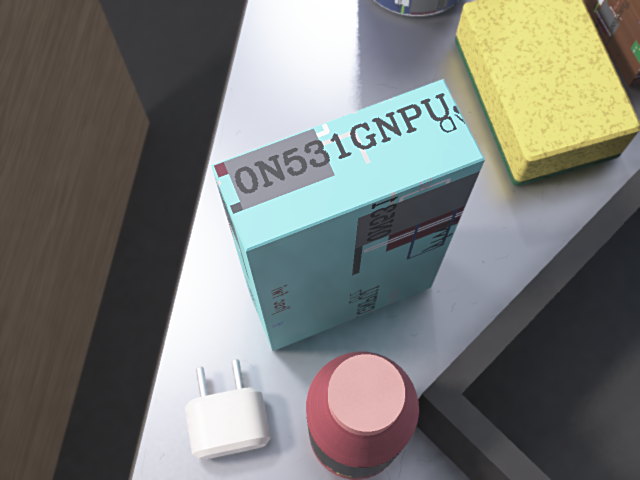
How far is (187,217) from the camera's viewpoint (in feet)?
4.606

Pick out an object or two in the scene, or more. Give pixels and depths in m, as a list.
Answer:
- bottle (360, 414): 0.336 m
- box (349, 211): 0.316 m

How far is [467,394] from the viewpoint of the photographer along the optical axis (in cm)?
46.2

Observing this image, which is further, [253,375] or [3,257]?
[3,257]

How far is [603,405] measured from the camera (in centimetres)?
46.0

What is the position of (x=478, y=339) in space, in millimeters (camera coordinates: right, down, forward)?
(72, 45, 398)

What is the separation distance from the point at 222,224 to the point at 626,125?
0.230m

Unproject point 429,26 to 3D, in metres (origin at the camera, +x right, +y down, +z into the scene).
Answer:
(0.068, -0.132, 0.539)

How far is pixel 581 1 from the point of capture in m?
0.500

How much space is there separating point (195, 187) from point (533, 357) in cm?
101.6

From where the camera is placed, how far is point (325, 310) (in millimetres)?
436

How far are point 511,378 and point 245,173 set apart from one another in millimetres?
217

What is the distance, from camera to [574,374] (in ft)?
1.525

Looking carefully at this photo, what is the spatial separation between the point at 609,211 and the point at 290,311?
160 millimetres

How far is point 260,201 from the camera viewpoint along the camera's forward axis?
316 millimetres

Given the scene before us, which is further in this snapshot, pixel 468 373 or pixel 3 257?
pixel 3 257

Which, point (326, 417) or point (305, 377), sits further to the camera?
point (305, 377)

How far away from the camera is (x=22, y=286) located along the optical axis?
104.0 centimetres
